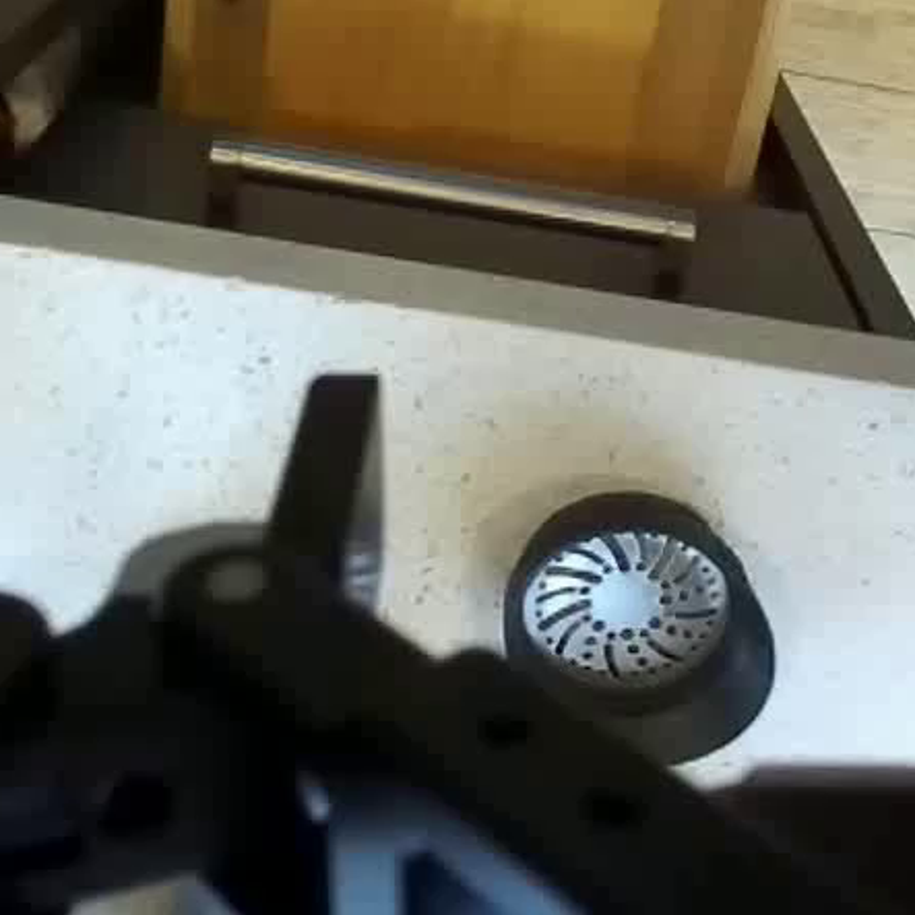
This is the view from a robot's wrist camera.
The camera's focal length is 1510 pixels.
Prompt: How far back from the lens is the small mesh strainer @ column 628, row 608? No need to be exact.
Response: around 483 millimeters

